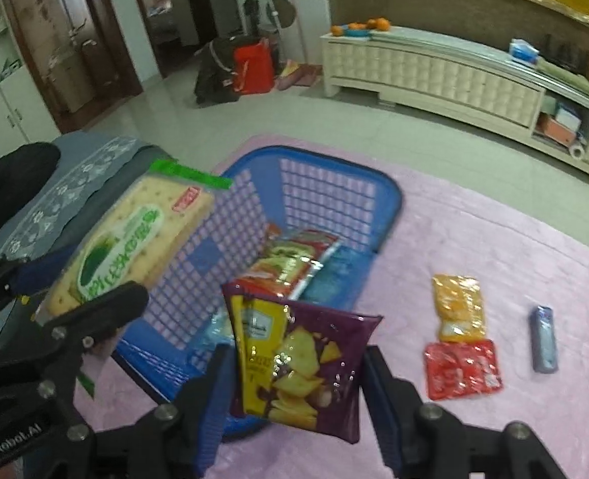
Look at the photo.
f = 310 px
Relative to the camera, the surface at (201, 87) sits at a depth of 1716mm.
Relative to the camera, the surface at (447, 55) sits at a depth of 1117mm.
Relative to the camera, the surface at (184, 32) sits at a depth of 3007mm.
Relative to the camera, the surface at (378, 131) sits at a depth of 1350mm.
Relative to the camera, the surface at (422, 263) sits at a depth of 345mm.
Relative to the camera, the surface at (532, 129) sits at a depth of 1096mm.
